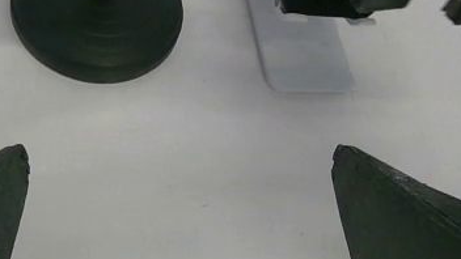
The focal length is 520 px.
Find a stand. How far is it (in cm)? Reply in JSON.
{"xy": [96, 5], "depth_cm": 32.0}
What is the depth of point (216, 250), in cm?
28.8
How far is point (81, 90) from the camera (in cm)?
31.3
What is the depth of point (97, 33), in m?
0.315
